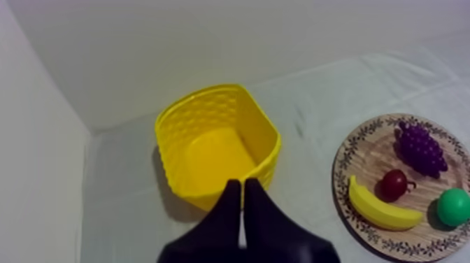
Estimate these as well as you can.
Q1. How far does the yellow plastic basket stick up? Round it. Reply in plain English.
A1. As it sits, the yellow plastic basket is 11 cm tall.

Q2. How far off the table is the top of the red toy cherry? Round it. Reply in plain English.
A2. The top of the red toy cherry is 5 cm above the table.

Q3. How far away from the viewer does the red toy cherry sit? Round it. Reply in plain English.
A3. Relative to the camera, the red toy cherry sits at a depth of 40 cm.

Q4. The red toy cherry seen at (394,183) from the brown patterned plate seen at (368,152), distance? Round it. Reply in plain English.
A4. Measured in 3D, the distance from the red toy cherry seen at (394,183) to the brown patterned plate seen at (368,152) is 10 cm.

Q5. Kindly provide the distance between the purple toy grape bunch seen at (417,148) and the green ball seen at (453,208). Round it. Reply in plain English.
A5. The actual distance between the purple toy grape bunch seen at (417,148) and the green ball seen at (453,208) is close to 14 cm.

